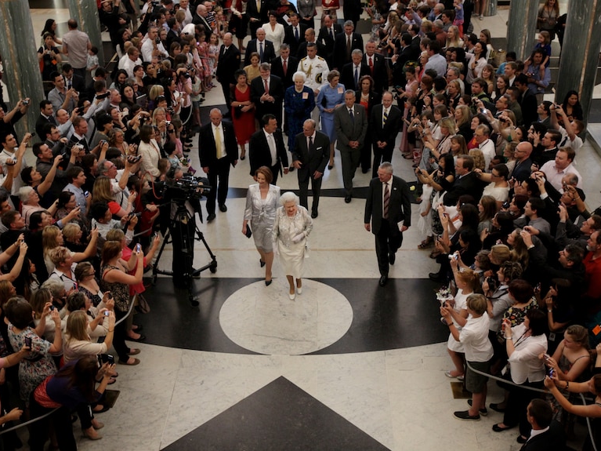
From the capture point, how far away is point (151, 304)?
8.81m

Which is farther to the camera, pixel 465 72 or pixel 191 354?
pixel 465 72

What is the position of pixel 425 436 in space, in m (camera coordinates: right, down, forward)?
(1.15, 1.94, 6.74)

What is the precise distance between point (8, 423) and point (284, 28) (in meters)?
10.4

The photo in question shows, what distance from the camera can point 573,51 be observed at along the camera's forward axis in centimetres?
1179

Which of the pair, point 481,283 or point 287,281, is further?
point 287,281

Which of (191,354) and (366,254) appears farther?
(366,254)

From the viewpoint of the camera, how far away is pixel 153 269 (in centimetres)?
932

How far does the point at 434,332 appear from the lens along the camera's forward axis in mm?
8199

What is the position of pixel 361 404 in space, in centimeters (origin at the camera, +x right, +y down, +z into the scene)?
(60, 175, 718)

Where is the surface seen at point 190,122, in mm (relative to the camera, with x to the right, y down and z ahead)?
(-2089, -1955, 13897)

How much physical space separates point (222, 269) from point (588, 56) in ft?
22.3

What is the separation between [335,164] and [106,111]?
4022 millimetres

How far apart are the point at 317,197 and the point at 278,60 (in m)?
3.82

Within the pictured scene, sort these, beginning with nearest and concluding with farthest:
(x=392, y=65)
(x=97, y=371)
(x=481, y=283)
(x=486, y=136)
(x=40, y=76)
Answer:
1. (x=97, y=371)
2. (x=481, y=283)
3. (x=486, y=136)
4. (x=40, y=76)
5. (x=392, y=65)

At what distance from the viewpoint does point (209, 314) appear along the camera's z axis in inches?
338

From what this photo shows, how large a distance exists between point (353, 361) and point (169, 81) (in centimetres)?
614

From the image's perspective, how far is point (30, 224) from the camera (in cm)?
746

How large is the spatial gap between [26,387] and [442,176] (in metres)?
5.33

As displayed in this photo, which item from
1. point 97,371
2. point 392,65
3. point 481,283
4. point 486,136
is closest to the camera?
point 97,371

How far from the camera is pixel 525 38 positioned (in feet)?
48.0

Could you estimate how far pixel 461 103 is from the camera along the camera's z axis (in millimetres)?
10122

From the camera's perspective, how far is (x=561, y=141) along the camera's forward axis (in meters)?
9.19
